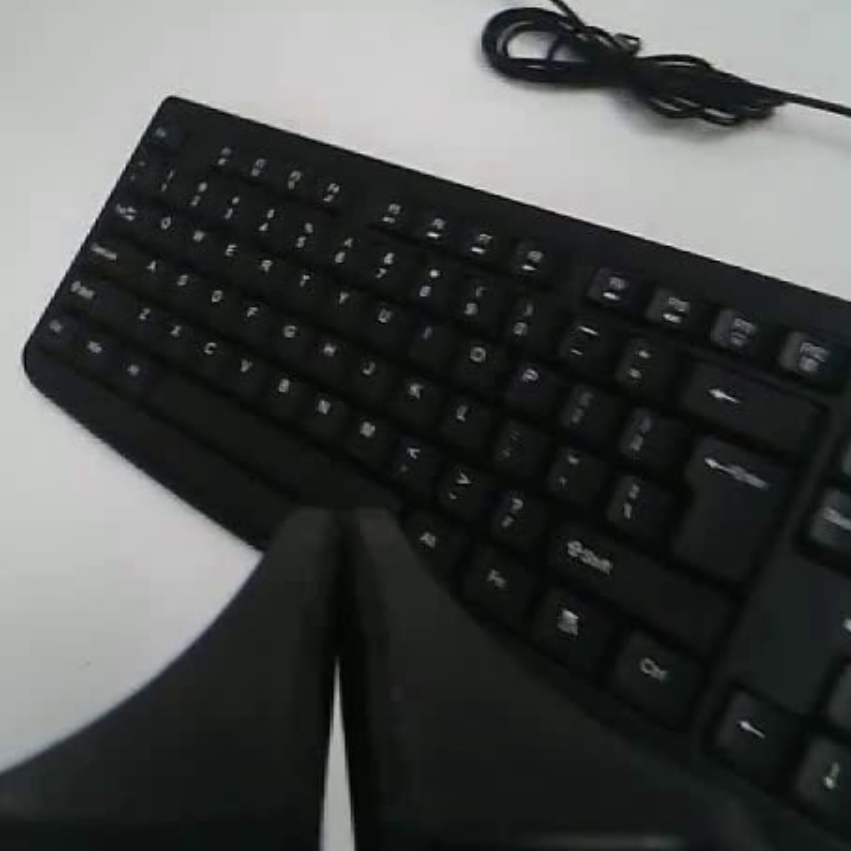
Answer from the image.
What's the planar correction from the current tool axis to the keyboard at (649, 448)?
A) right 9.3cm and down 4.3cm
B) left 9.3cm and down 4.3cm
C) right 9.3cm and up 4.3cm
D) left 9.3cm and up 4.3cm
A) right 9.3cm and down 4.3cm
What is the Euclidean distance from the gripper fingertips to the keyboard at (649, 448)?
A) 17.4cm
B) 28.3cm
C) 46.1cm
A) 17.4cm
